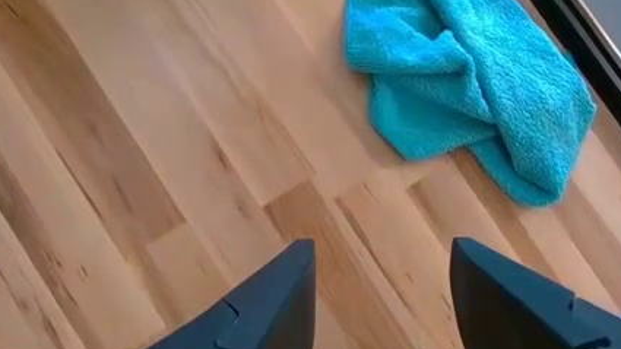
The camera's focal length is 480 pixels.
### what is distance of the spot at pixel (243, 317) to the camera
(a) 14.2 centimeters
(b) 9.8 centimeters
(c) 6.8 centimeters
c

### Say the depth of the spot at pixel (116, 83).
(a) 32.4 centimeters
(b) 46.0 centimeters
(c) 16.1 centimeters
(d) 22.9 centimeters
a

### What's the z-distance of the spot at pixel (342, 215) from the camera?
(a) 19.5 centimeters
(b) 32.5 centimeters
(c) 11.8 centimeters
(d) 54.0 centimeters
b

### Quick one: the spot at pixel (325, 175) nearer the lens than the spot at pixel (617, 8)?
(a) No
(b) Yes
b

